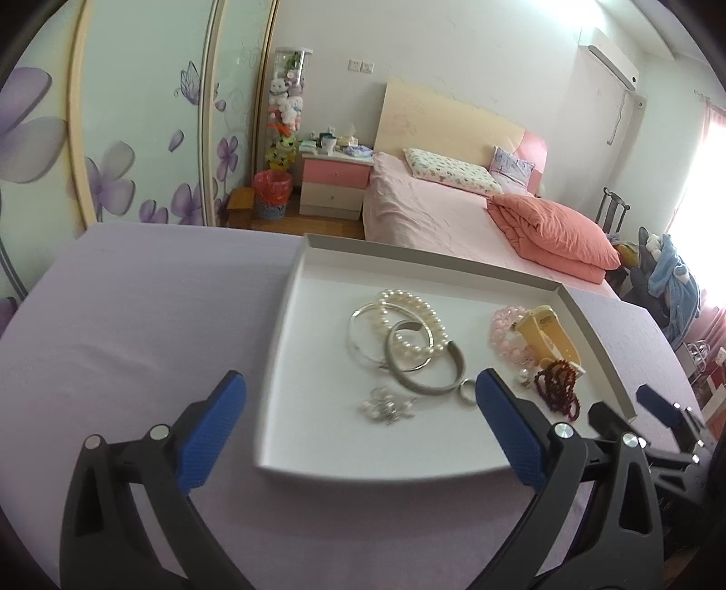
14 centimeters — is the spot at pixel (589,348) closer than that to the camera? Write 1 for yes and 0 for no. 0
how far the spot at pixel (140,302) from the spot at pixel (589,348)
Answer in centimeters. Just about 46.4 centimeters.
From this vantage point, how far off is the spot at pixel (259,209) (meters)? Maybe 1.660 meters.
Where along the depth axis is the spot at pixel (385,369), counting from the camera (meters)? 0.198 meters, roughly.
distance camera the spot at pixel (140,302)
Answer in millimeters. Roughly 192 millimeters.
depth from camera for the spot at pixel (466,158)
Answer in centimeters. Around 187.4 centimeters.
